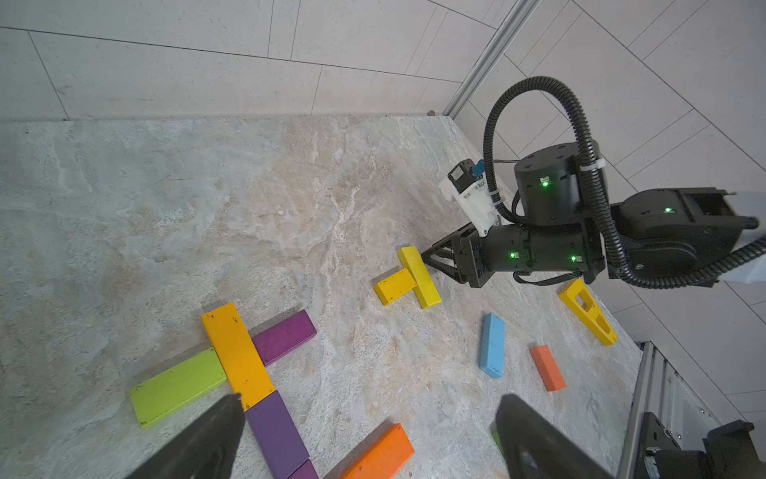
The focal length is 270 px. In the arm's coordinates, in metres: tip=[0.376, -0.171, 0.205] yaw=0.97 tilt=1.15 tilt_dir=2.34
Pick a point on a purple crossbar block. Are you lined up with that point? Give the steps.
Purple crossbar block: at (291, 331)
Going straight down, the gripper lands at: (287, 439)
Error right in the image ≈ -0.012 m
Error up in the image ≈ 0.084 m
Image right, in the arm's axes = (cos(yaw), sin(yaw)) = (cos(0.97), sin(0.97)) = (0.565, 0.825)
Image up, in the arm's axes = (-sin(yaw), cos(yaw)) = (-0.825, 0.565)
Move = error right × image right + error up × image up = -0.012 × (0.565, 0.825) + 0.084 × (-0.825, 0.565) = (-0.076, 0.038) m
New position = tip + move = (0.376, -0.171) + (-0.076, 0.038) = (0.300, -0.133) m
Distance to move = √((-0.076)² + 0.038²) = 0.085 m
Lined up (within 0.02 m)? 0.085 ≥ 0.02, so no
